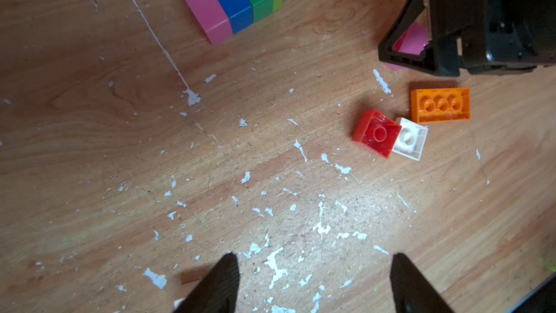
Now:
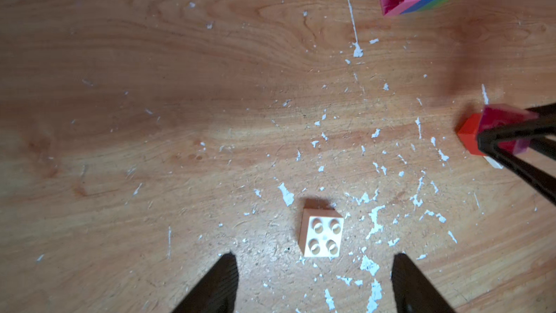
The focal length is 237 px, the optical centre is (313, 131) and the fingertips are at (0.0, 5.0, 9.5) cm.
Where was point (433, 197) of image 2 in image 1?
[343, 217]
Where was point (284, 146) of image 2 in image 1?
[136, 231]
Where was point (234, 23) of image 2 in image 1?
[27, 128]
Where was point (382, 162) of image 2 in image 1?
[265, 204]
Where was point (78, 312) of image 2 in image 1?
out of view
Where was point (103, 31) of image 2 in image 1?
out of view
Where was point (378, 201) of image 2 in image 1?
[273, 246]
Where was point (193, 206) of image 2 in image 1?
out of view
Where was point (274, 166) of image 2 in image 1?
[131, 255]
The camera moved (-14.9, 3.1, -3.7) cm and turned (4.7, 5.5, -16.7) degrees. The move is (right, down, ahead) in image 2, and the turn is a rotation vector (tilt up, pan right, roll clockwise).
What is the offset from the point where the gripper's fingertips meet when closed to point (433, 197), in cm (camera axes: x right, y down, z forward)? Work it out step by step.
Match in image 1: (343, 217)
Lens distortion: small
Without the rotation = (343, 217) rotated by (-4.7, -5.5, 16.7) degrees = (291, 241)
Disparity in x = 291 - 433 = -142 px
Pixels from centre = 291 - 313 = -22 px
Depth = (focal length × move right - pixels from centre × move ahead) / disparity = (237 × (-14.9) - (-22) × (-3.7)) / (-142) = (-3531.3 - 81.4) / (-142) = -3612.7 / (-142) = 25.4 cm
Right of the camera ≈ 12.9 cm
Down from the camera ≈ 6.6 cm
Offset = (right, down, depth) - fingertips = (12.9, 6.6, 25.4) - (0.0, 5.0, 9.5) = (12.9, 1.6, 15.9) cm
Between the fingers? no
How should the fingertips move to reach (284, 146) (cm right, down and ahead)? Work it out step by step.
Match in image 1: (136, 231)
Lens distortion: small
Without the rotation = (136, 231) rotated by (-4.7, -5.5, 16.7) degrees = (64, 198)
Disparity in x = 64 - 284 = -220 px
Pixels from centre = 64 - 313 = -249 px
Depth = (focal length × move right - pixels from centre × move ahead) / disparity = (237 × (-14.9) - (-249) × (-3.7)) / (-220) = (-3531.3 - 921.3) / (-220) = -4452.6 / (-220) = 20.2 cm
Right of the camera = (x - centre x) × depth / focal length = (284 - 313) × 20.2 / 237 = -2.5 cm
Down from the camera = (y - centre y) × depth / focal length = (146 - 131) × 20.2 / 237 = 1.3 cm
Offset = (right, down, depth) - fingertips = (-2.5, 1.3, 20.2) - (0.0, 5.0, 9.5) = (-2.5, -3.7, 10.7) cm
Between the fingers? no
